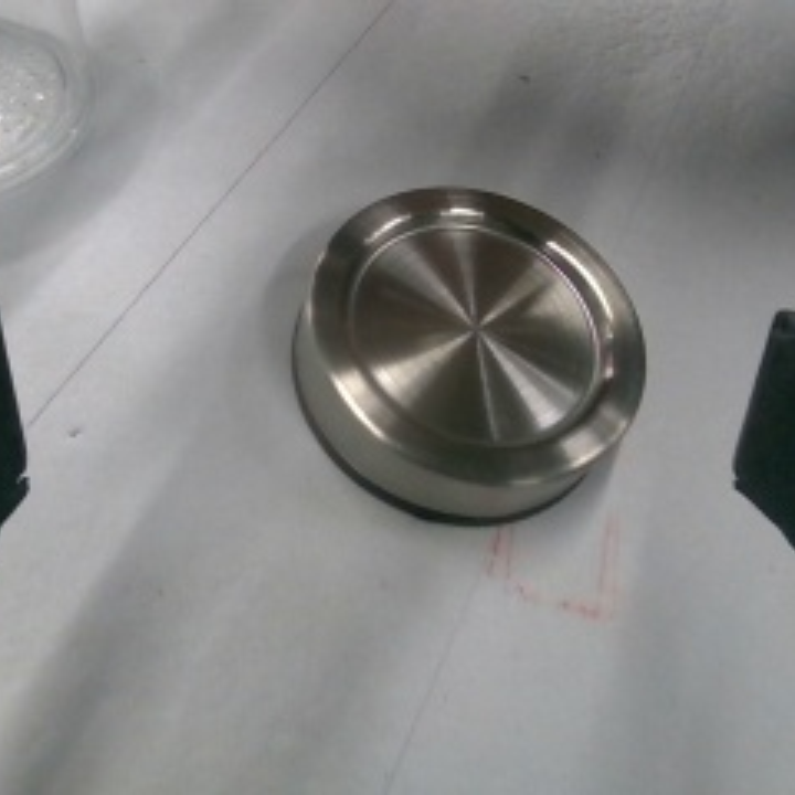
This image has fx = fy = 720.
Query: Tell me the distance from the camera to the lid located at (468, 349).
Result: 14.5 cm
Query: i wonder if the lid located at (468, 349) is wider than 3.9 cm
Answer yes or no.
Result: yes
